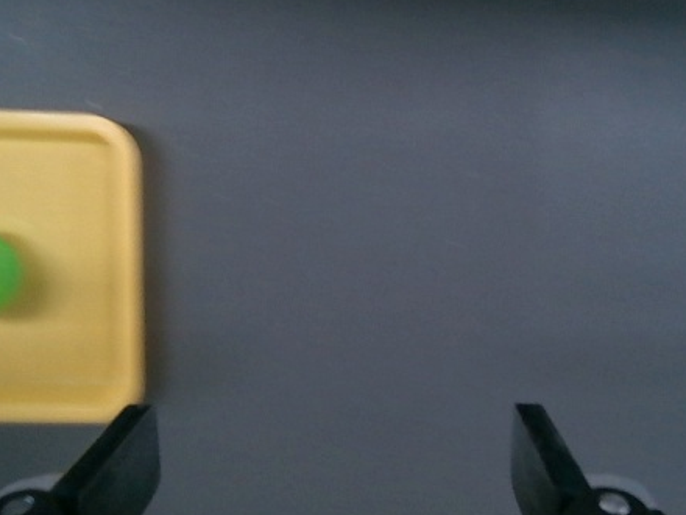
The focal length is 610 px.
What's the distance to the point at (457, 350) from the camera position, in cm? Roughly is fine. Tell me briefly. 57 cm.
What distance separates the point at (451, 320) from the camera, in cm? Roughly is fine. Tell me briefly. Depth: 56 cm.
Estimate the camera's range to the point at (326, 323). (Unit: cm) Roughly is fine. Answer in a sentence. Its depth is about 56 cm.
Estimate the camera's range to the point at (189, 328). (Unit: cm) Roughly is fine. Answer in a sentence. The camera is 56 cm from the point at (189, 328).
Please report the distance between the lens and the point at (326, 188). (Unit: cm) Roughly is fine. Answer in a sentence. It's about 53 cm away.
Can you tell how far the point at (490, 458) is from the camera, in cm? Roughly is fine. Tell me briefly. 60 cm from the camera.
